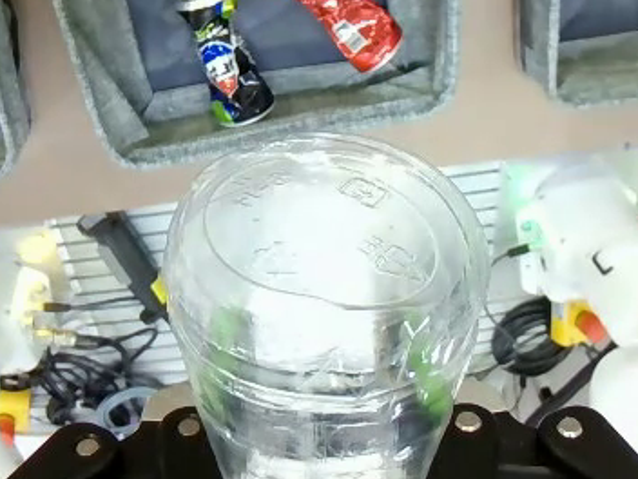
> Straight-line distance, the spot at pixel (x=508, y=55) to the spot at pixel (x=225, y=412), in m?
roughly 0.546 meters
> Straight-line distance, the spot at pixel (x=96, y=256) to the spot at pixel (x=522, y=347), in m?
roughly 0.669 meters
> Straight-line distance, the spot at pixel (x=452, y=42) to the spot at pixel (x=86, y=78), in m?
roughly 0.277 meters
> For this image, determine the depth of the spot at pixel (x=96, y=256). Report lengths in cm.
roughly 81.8 centimeters
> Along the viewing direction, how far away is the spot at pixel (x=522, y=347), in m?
roughly 1.026 meters
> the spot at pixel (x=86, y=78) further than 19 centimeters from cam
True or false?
true
